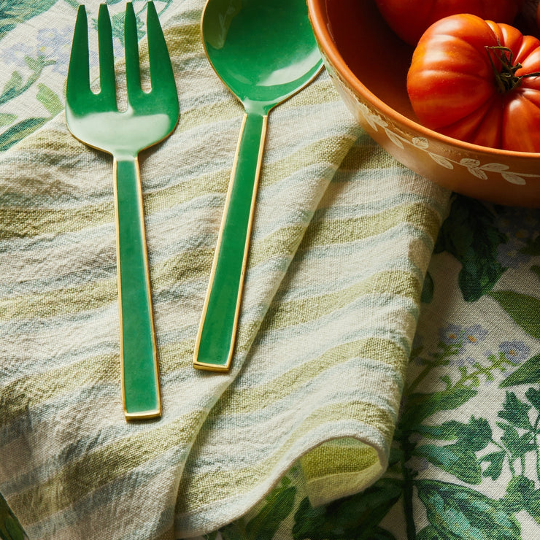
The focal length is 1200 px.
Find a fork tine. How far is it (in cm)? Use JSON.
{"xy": [106, 59], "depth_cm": 74.2}
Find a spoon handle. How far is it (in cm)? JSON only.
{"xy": [231, 250], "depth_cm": 69.0}
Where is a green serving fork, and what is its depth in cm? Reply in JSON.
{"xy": [129, 195], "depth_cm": 70.5}
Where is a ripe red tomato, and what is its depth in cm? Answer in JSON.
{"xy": [494, 85], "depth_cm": 66.2}
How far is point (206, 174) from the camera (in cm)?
71.8
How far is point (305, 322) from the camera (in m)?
0.68
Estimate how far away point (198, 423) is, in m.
0.64
